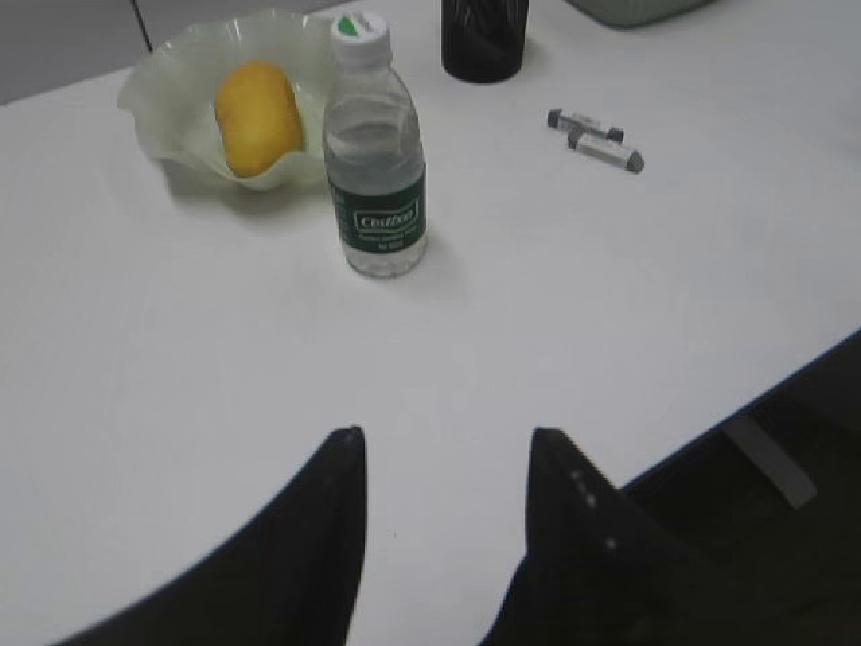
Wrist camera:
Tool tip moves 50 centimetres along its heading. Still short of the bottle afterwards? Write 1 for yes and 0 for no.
0
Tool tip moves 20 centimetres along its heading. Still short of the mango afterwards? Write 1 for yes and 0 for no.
1
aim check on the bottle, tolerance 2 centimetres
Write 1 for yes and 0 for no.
0
